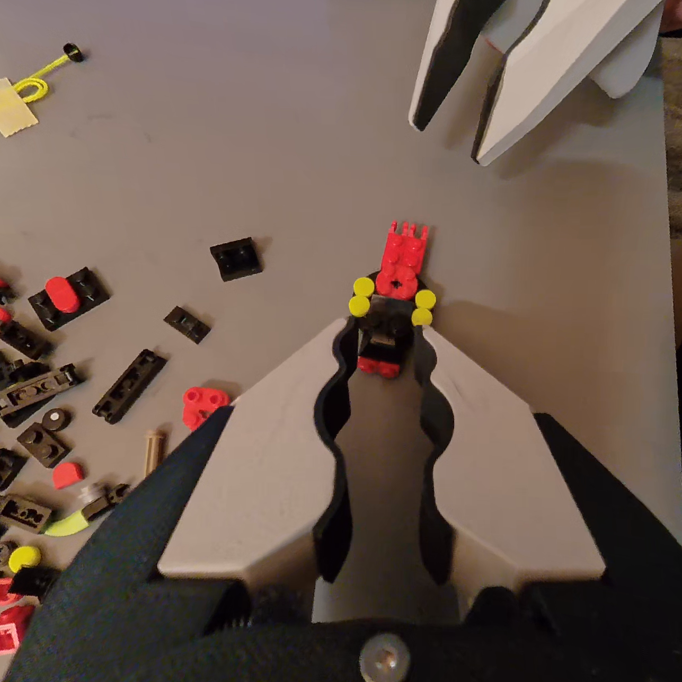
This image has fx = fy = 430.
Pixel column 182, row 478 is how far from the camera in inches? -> approximately 3.2 inches
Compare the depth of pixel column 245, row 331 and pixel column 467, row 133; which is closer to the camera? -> pixel column 245, row 331
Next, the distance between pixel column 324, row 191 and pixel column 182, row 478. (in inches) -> approximately 6.0 inches
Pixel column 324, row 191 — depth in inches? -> approximately 7.9 inches
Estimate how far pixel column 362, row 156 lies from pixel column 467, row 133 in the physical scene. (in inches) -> approximately 2.1 inches
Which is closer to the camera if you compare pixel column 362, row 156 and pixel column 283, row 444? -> pixel column 283, row 444
